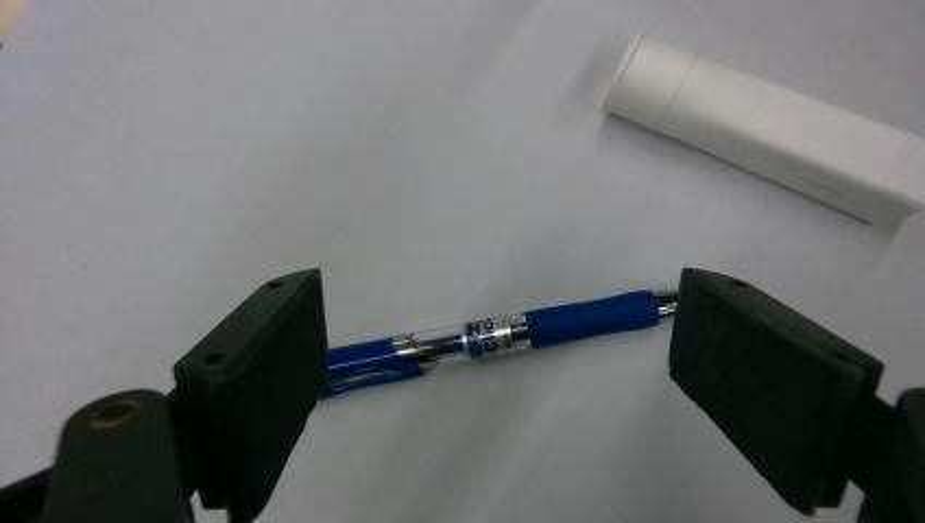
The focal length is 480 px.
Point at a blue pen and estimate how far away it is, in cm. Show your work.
Location: (389, 360)
Edges: (494, 318), (501, 355)
Size in pixels = √((501 − 494)² + (355 − 318)²) = 38 px
Physical size ≈ 1.1 cm
Distance = focal length × physical size ÷ size in pixels = 480 × 1.1 ÷ 38 = 13.9 cm
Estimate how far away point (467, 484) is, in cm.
14.7
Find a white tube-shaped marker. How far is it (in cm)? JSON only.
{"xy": [830, 153], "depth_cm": 12.7}
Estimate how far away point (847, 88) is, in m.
0.15
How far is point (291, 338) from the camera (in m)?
0.08
